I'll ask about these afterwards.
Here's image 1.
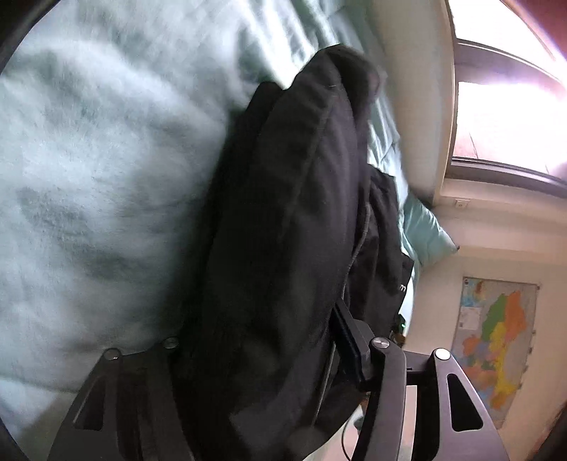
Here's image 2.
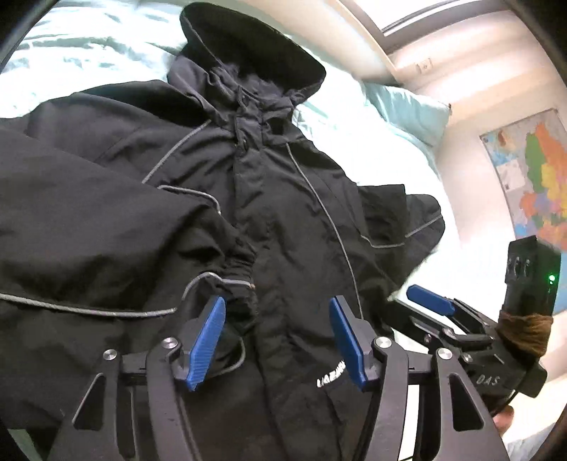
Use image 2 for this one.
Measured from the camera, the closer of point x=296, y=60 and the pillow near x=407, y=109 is point x=296, y=60.
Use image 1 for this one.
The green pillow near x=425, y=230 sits 822 mm from the camera.
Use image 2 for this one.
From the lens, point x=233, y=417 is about 147 mm away.
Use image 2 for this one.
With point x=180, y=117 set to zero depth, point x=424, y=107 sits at 384 mm.
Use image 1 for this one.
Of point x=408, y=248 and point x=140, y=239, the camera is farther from point x=408, y=248.
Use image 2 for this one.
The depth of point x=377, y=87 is 633 mm.
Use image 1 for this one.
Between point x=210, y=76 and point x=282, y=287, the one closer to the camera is point x=282, y=287.
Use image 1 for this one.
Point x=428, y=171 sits 715 mm from the camera.
